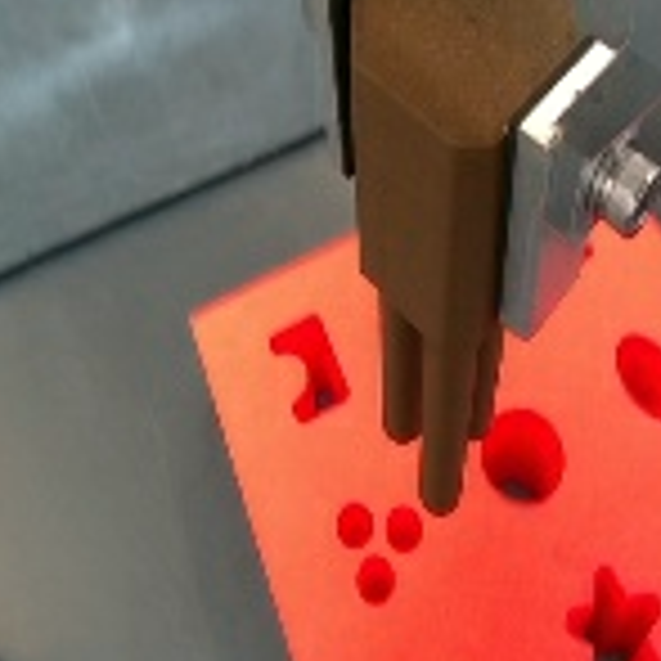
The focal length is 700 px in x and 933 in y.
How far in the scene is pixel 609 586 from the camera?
268mm

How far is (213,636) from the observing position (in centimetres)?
32.2

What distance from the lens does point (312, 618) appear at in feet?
0.886

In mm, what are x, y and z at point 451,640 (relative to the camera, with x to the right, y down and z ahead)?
(46, 88, 259)

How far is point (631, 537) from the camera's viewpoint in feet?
0.885

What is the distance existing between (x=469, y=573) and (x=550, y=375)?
8.2 centimetres

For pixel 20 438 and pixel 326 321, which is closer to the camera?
pixel 326 321

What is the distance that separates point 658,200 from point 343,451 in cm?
24.9

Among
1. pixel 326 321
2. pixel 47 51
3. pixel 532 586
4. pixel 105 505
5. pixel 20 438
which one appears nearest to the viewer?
pixel 532 586

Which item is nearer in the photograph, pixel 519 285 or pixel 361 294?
pixel 519 285

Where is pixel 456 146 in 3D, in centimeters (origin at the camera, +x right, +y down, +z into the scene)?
(1.9, -2.1, 10.5)

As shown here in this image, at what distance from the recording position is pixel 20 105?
0.433 meters

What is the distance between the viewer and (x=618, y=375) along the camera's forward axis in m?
0.305

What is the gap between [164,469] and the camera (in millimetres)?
366

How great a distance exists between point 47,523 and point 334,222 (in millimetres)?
200

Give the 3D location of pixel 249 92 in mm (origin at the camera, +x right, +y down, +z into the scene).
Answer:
(-50, -114, 458)

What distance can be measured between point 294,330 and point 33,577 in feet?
0.496

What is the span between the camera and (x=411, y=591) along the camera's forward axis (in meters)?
0.270

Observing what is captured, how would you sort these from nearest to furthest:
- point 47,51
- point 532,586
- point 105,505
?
1. point 532,586
2. point 105,505
3. point 47,51

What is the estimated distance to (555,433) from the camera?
11.69 inches

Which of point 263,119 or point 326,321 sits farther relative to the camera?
point 263,119

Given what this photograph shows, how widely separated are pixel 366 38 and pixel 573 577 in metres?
0.203

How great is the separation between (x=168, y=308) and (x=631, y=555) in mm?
269
